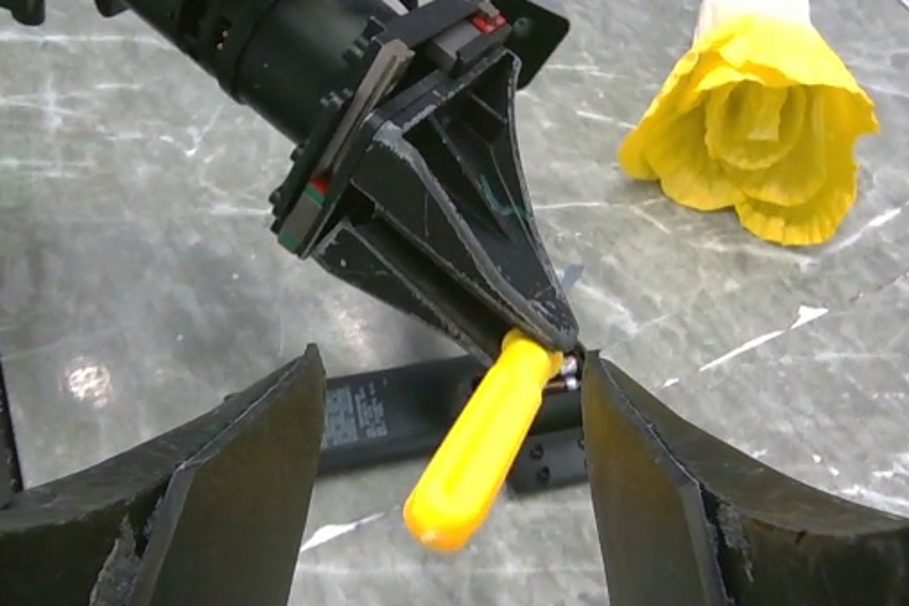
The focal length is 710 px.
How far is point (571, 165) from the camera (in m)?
0.456
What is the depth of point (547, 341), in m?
0.208
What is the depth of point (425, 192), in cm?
19.5
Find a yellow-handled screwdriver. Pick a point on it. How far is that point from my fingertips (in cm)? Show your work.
Where the fingertips would meet: pixel (450, 376), depth ~ 14.9 cm
Yellow-handled screwdriver: pixel (456, 490), depth ~ 15.2 cm
Forward = object depth - fingertip depth = 15.2 - 14.9 = 0.3 cm
Right of the fingertips ~ 0.1 cm
Down from the fingertips ~ 2.5 cm
Straight-line distance = sqrt(forward**2 + right**2 + down**2) = sqrt(0.3**2 + 0.1**2 + 2.5**2) = 2.5 cm
